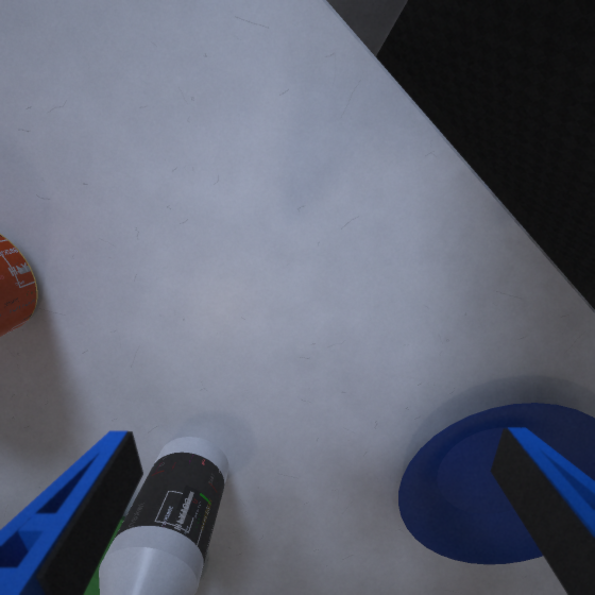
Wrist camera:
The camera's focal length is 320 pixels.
Calculate the end-effector-frame translation, excluding approach, that aligns the gripper with the plate at (x=465, y=488). In cm, please. Answer: right by 12.5cm, then down by 15.9cm
How far laterally do the gripper fingers have to travel to be aligned with the bottle? In cm, please. Answer: left by 7.9cm
would 12cm of forward travel leave the gripper short of the bottle Answer: no
For the next grasp on the point at (x=10, y=277), shift left or shift right? Answer: left
Please estimate how far the plate at (x=465, y=488) lies ahead of the gripper tips along its pointing axis. In cm, please. Answer: 10.9cm
left/right distance from the fingertips to the point at (x=2, y=519)
In cm, please. Answer: left by 26.3cm
You're looking through the wrist camera. How would you move to aim straight at the point at (x=423, y=524)? In cm, please. Answer: right by 9.1cm, then down by 18.2cm
